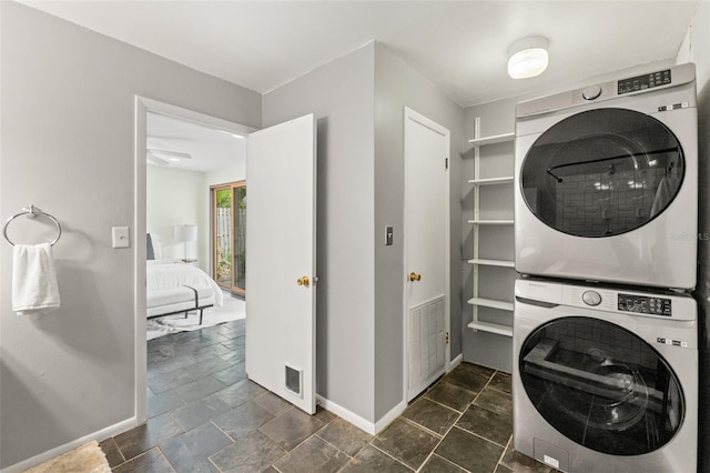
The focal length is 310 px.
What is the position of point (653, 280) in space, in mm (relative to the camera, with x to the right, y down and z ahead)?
(1281, 188, 1341)

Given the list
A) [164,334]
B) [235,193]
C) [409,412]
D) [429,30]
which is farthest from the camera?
[235,193]

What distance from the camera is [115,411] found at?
1967 millimetres

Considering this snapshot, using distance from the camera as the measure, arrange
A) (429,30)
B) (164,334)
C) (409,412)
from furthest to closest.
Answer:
(164,334) → (409,412) → (429,30)

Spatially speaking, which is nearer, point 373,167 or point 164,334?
point 373,167

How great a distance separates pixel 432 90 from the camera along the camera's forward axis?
251cm

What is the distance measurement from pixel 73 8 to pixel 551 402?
3.25 m

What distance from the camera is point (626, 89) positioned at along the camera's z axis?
4.62 feet

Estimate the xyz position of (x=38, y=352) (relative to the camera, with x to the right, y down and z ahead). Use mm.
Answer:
(-1721, 630, 1700)

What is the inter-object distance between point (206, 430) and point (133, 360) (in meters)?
0.66

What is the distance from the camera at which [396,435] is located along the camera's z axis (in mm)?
1958

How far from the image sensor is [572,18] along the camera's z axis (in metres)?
1.74

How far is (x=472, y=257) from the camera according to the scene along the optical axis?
296cm

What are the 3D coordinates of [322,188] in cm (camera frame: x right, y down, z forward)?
(-24, -35, 227)

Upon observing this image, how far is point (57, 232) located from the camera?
1760 mm

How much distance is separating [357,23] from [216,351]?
319 cm

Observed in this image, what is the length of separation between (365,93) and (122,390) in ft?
7.97

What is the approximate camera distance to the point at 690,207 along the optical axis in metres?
1.29

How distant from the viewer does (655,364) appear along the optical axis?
1331mm

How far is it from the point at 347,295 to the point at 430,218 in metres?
0.96

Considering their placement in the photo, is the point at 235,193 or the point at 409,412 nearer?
the point at 409,412

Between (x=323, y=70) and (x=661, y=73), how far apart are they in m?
1.83

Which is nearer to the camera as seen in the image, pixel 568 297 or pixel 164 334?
pixel 568 297
